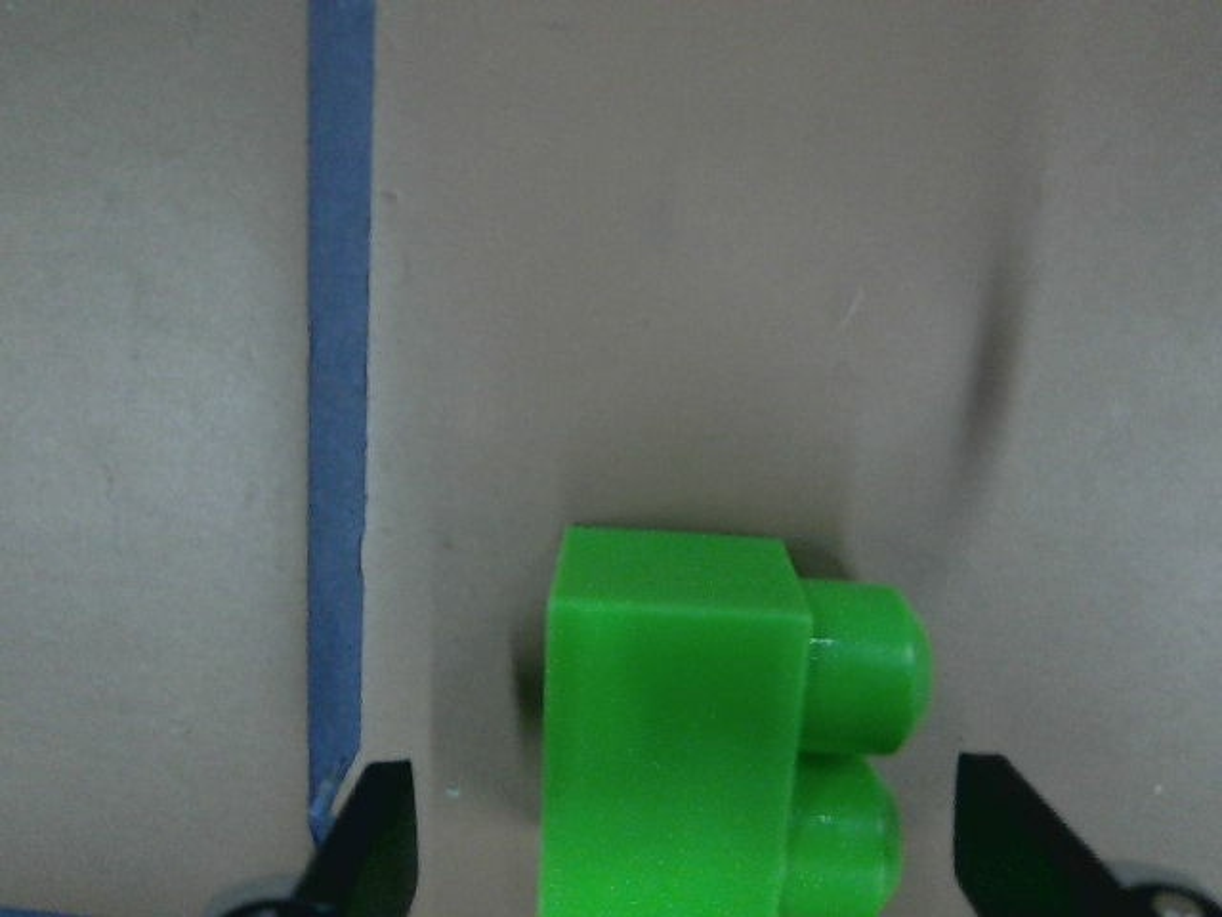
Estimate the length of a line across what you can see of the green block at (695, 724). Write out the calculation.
Physical size ≈ 5.4 cm
Endpoints: (544, 721), (909, 729)
Size in pixels = √((909 − 544)² + (729 − 721)²) = 365 px
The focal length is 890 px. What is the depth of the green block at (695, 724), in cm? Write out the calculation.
Distance from the camera = focal length × physical size ÷ size in pixels = 890 × 5.4 ÷ 365 = 13.2 cm
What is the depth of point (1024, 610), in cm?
15.5
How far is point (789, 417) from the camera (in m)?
0.148
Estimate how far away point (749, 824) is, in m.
0.132
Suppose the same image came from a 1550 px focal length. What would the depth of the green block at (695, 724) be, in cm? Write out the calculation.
Distance from the camera = focal length × physical size ÷ size in pixels = 1550 × 5.4 ÷ 365 = 22.9 cm
